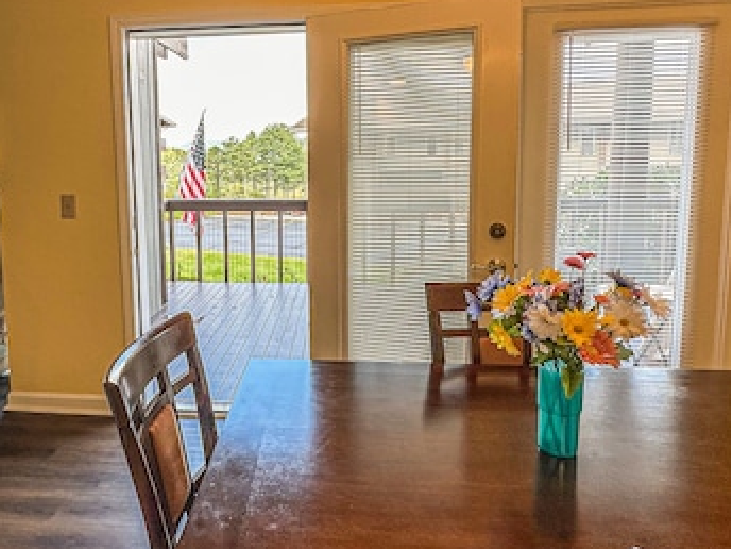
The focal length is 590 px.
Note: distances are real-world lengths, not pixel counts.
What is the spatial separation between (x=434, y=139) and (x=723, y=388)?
1267 millimetres

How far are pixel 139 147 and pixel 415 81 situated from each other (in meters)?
1.45

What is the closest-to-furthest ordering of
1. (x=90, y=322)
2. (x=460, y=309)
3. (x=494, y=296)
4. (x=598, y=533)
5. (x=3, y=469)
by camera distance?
(x=598, y=533) < (x=494, y=296) < (x=460, y=309) < (x=3, y=469) < (x=90, y=322)

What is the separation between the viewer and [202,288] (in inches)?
224

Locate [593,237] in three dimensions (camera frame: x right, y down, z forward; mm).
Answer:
(944, -176, 2720)

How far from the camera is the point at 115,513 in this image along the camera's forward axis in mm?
2135

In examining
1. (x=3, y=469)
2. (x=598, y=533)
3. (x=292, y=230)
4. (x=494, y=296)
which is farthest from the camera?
(x=292, y=230)

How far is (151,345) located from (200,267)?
4.69 m

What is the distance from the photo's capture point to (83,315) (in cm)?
279

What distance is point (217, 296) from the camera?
17.7 feet

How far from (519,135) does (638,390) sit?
113 centimetres

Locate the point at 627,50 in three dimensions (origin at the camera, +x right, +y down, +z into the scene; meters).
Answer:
(1.05, -0.94, 2.56)

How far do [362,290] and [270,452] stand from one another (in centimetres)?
140

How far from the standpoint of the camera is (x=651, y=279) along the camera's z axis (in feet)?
9.07

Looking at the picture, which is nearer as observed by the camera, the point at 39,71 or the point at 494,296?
the point at 494,296

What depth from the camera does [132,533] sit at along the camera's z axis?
2.04m

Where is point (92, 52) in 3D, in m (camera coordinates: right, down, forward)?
(-1.30, -1.05, 2.53)

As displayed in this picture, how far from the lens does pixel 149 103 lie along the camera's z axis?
3184 mm

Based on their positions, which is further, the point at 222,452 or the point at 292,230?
the point at 292,230

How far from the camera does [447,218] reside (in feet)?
8.21

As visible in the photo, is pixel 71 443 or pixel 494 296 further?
pixel 71 443

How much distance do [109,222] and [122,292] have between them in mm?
353

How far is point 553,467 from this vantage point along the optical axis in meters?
1.27
